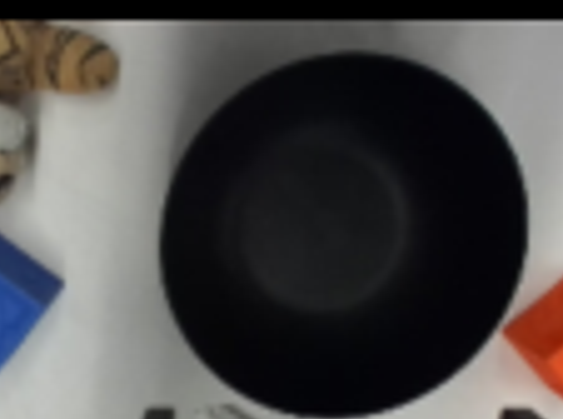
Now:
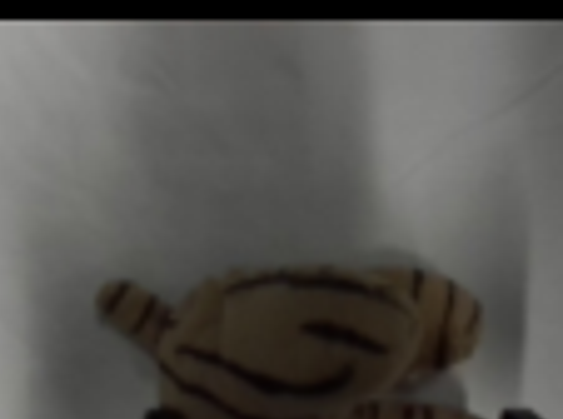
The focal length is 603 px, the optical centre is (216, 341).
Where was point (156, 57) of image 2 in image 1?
out of view
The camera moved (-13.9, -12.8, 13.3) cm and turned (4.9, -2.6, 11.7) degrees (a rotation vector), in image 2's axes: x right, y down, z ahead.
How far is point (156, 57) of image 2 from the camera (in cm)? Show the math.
Same point in image 1: out of view, so can't triangulate
Depth ≈ 16.5 cm
